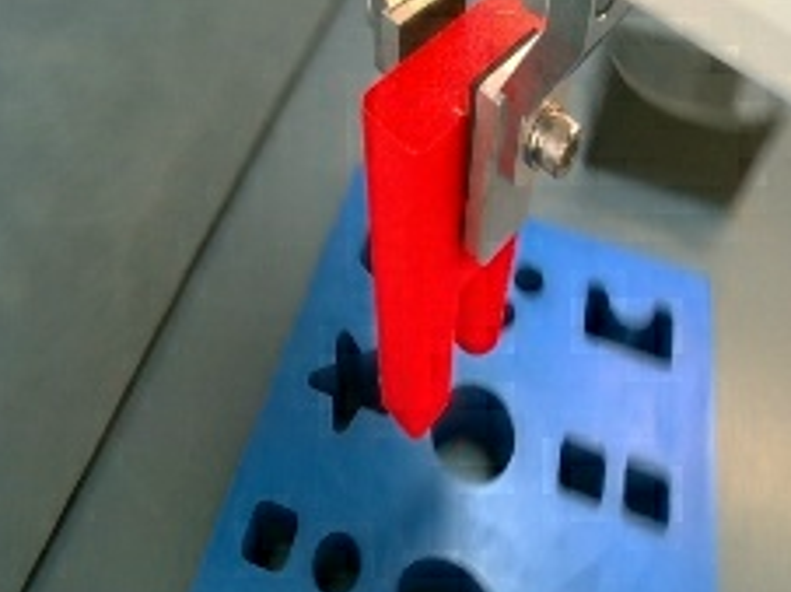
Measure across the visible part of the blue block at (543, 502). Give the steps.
Real size ≈ 22.6 cm
Edge pixels: (253, 431), (712, 544)
Size in the image = √((712 − 253)² + (544 − 431)²) = 473 px
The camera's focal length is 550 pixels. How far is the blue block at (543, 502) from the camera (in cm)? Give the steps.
Distance = focal length × real size / size in the image = 550 × 22.6 / 473 = 26.3 cm
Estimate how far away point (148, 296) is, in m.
0.35
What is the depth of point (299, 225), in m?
0.40
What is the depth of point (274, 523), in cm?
27.3
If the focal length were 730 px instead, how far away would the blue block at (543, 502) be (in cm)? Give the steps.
Distance = focal length × real size / size in the image = 730 × 22.6 / 473 = 34.9 cm
